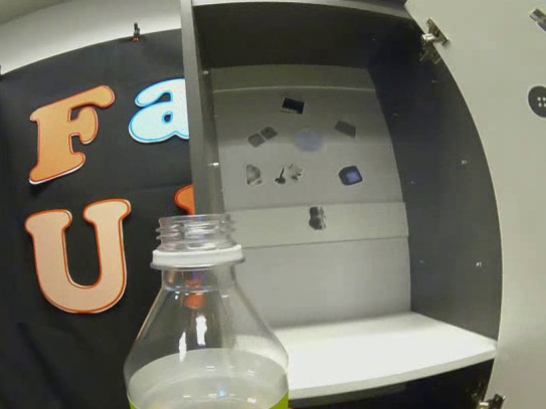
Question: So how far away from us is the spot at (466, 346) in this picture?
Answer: Around 32.2 cm

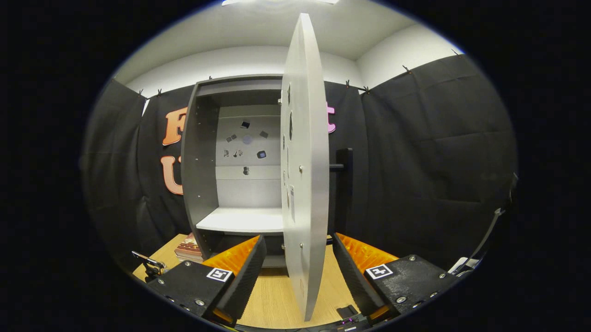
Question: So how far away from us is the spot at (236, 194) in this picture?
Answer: Around 66.4 cm

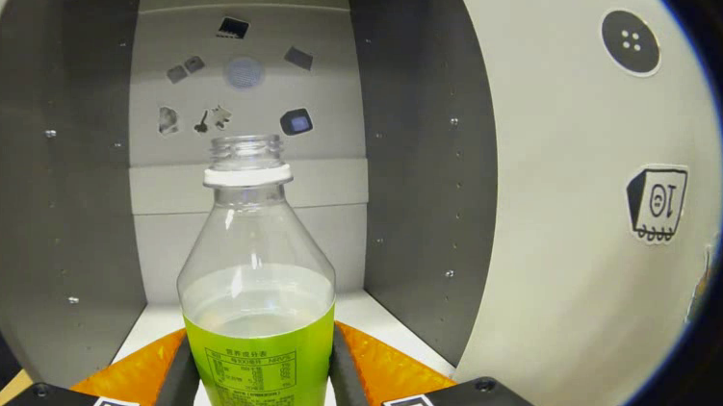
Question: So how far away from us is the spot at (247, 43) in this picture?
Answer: Around 38.0 cm

